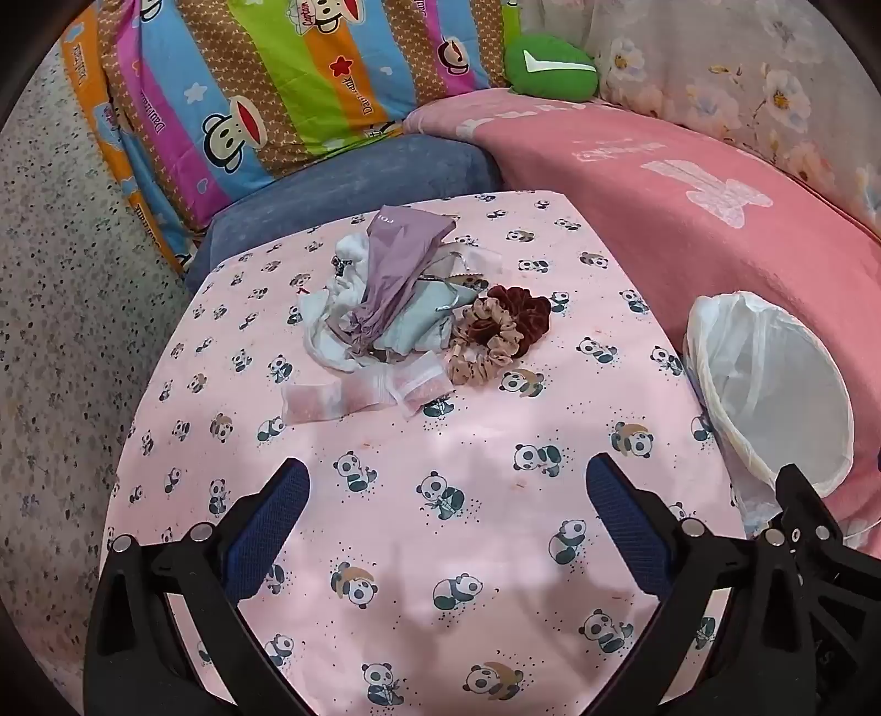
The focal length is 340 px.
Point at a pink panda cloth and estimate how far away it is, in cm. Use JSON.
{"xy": [447, 565], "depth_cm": 19.3}
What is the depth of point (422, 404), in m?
0.27
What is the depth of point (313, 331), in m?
0.33
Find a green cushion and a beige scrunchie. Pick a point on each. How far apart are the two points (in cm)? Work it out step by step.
Green cushion: at (527, 75), depth ≈ 87.0 cm
Beige scrunchie: at (478, 371), depth ≈ 26.4 cm
Offset in the image plane ≈ 106.4 cm
Depth offset = 87.0 − 26.4 = 60.6 cm
Total distance = √(offset in the image plane² + depth offset²) = √(106.4² + 60.6²) = 122.4 cm
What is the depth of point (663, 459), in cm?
20.9
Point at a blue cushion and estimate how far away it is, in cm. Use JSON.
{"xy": [411, 167], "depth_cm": 69.6}
